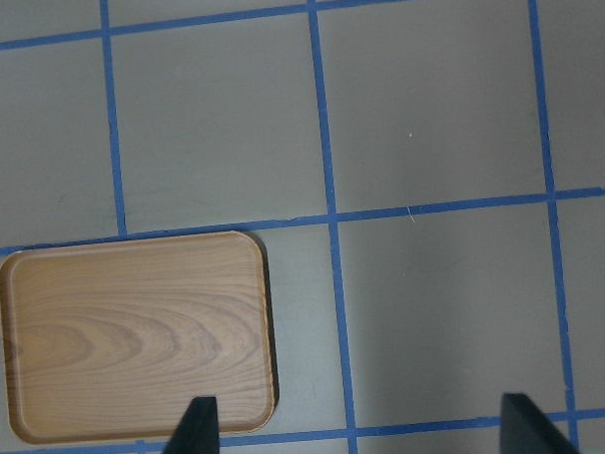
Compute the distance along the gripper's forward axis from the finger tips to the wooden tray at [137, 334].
I'd say 363 mm.
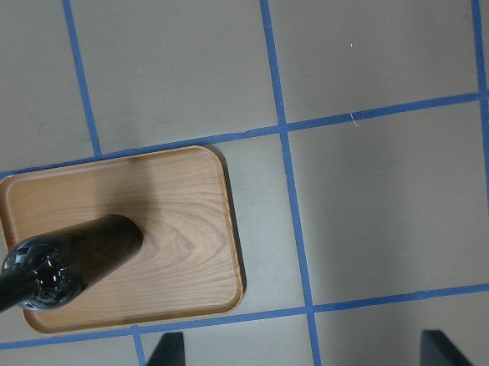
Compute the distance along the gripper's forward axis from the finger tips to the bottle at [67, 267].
I'd say 193 mm.
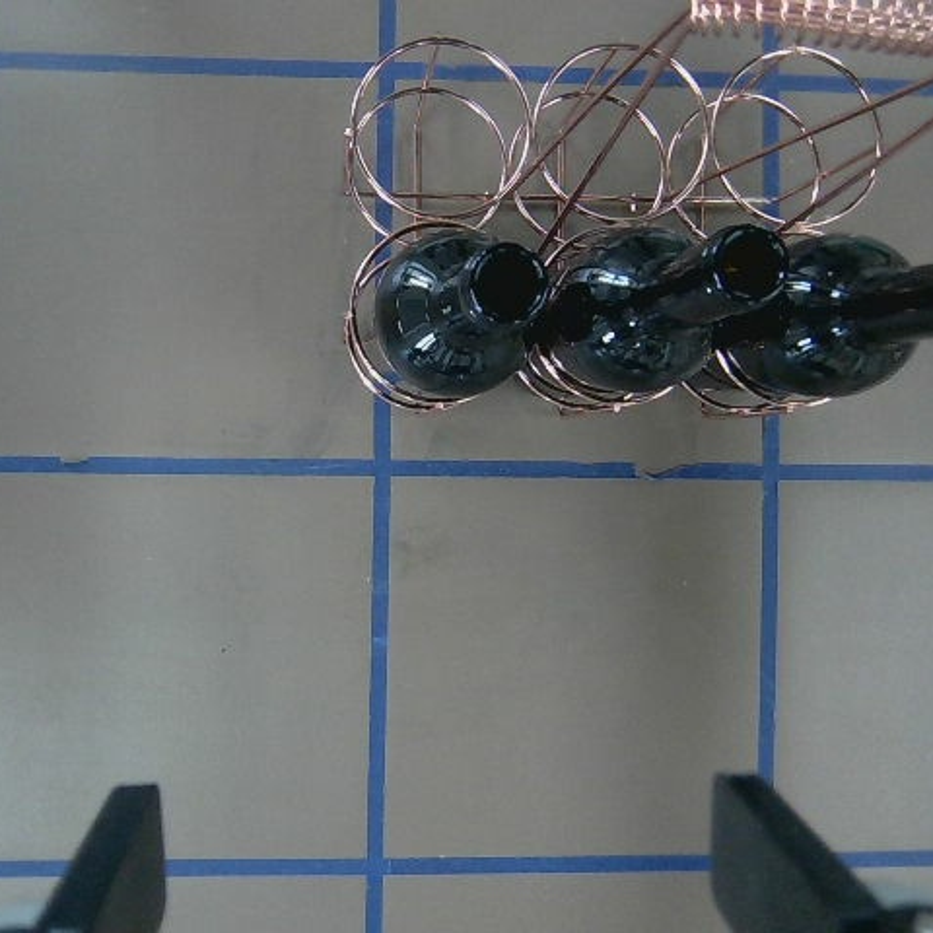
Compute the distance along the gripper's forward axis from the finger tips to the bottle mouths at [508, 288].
I'd say 139 mm.
